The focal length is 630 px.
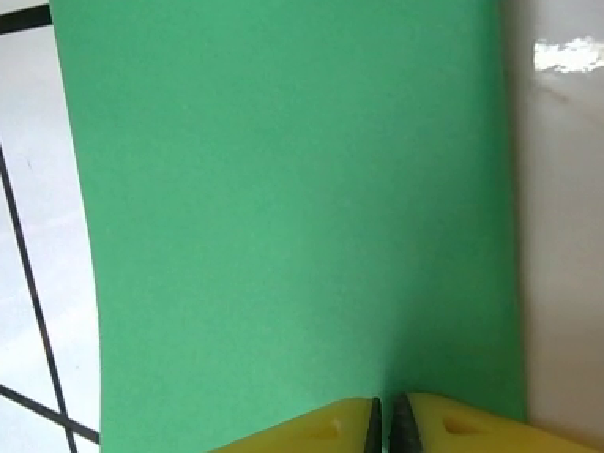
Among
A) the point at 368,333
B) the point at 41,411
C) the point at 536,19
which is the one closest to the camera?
the point at 536,19

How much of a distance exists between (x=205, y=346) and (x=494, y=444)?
0.064 metres

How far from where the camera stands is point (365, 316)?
0.094m

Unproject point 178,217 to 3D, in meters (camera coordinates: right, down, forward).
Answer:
(-0.021, -0.002, 0.114)

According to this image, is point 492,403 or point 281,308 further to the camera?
point 281,308

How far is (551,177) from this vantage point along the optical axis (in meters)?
0.068

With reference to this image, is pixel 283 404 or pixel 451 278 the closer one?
pixel 451 278

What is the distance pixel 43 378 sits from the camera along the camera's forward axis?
0.582 feet

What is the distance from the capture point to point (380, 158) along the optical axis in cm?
8.2

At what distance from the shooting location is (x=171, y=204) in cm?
11.4

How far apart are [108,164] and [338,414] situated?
6.9 cm

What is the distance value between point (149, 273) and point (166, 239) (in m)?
0.011

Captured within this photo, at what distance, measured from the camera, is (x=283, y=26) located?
0.281 ft

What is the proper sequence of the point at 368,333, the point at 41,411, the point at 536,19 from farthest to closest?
the point at 41,411, the point at 368,333, the point at 536,19

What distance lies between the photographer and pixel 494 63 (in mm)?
68

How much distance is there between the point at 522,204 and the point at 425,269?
18mm

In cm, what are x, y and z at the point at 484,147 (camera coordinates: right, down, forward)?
(2.2, -0.9, 7.2)

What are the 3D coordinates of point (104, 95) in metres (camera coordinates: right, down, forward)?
(-0.036, -0.024, 0.118)

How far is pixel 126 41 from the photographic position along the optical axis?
0.360 ft

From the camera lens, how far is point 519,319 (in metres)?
0.076

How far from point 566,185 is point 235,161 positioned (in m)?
0.052

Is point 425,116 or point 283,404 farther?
point 283,404

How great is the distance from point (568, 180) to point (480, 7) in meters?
0.022
